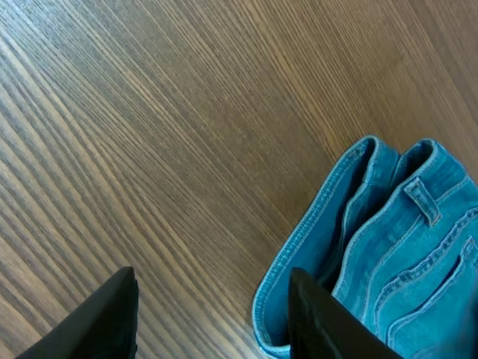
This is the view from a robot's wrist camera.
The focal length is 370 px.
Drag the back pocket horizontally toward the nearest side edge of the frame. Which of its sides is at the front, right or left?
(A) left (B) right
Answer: (B)
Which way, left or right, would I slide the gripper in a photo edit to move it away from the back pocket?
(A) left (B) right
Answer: (A)
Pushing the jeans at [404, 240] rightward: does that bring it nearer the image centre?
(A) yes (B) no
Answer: (B)
